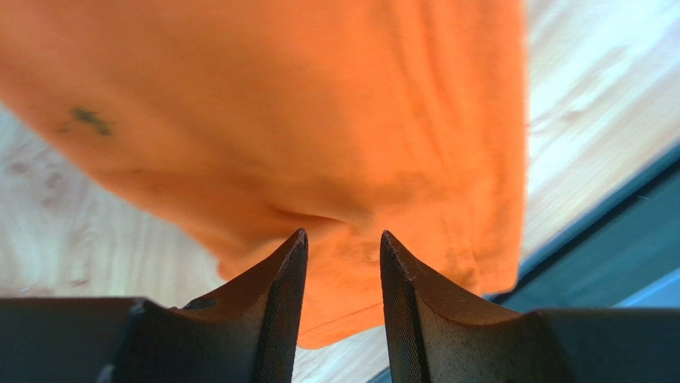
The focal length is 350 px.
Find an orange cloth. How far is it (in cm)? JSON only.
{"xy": [270, 117], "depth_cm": 13.7}
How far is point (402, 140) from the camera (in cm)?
15.7
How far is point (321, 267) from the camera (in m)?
0.20
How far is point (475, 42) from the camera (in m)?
0.13
